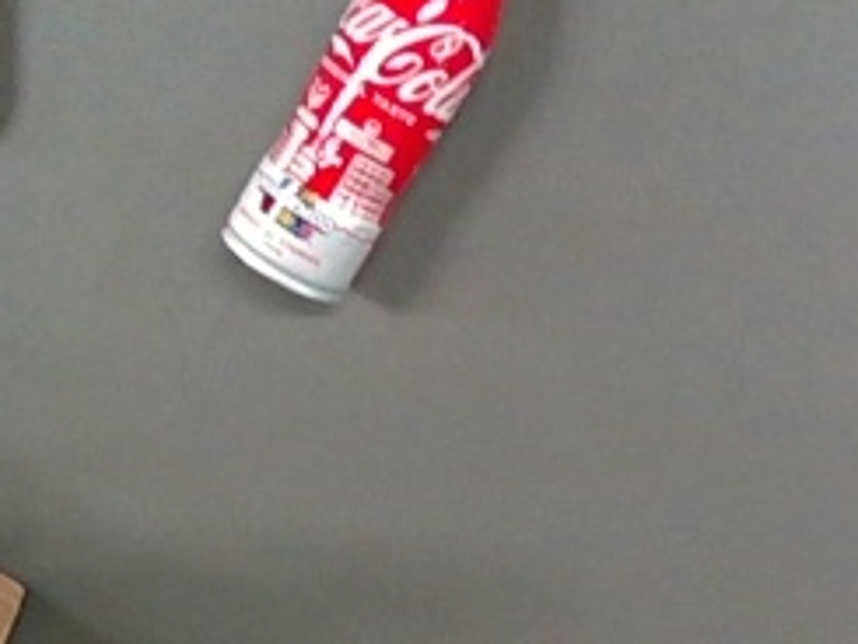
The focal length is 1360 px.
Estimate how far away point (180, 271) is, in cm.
55.7
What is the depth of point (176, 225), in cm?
55.3
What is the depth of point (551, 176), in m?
0.54
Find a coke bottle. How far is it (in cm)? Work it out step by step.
Position in the image: (414, 36)
Endpoints: (339, 20), (467, 92)
Apparent size = sqrt((467 - 339)**2 + (92 - 20)**2) = 147 px
Real size ~ 5.2 cm
Depth = focal length * real size / apparent size = 1360 * 5.2 / 147 = 48.1 cm
